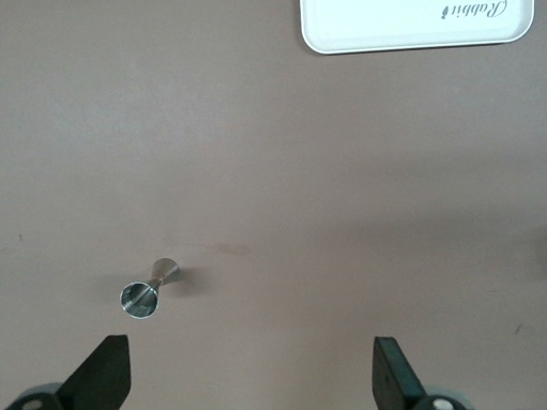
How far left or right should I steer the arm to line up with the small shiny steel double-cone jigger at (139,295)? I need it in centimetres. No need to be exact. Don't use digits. left sixteen centimetres
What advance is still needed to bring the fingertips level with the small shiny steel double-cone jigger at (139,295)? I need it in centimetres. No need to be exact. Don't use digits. thirty-five centimetres
